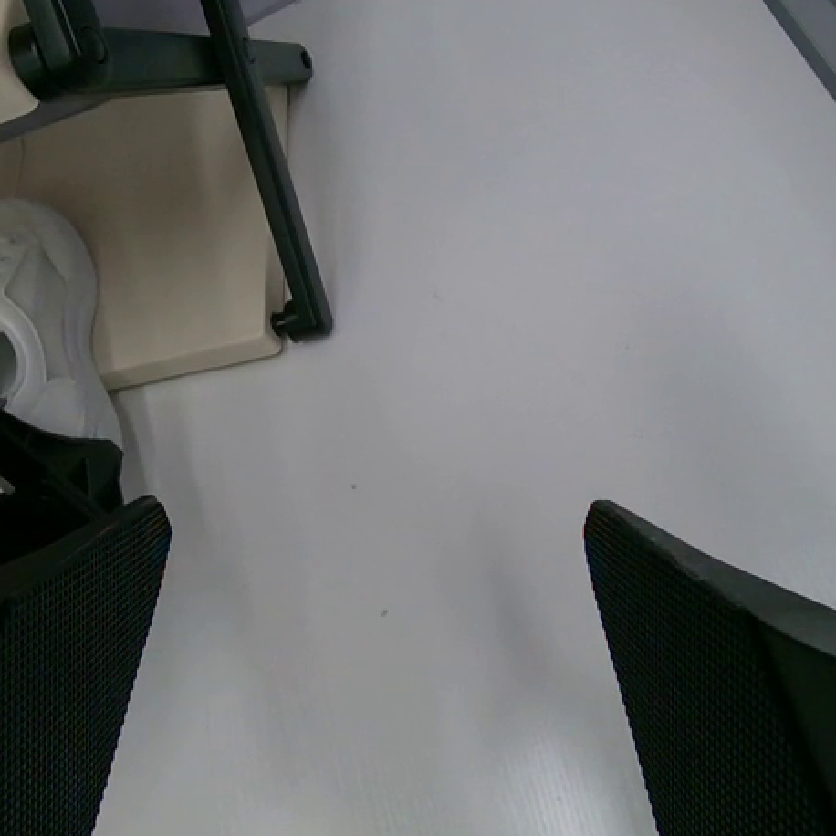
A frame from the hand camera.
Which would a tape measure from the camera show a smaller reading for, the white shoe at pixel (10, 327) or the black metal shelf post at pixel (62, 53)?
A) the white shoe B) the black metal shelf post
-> B
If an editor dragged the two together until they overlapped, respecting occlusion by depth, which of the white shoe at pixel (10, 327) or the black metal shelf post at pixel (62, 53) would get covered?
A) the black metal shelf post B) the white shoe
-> B
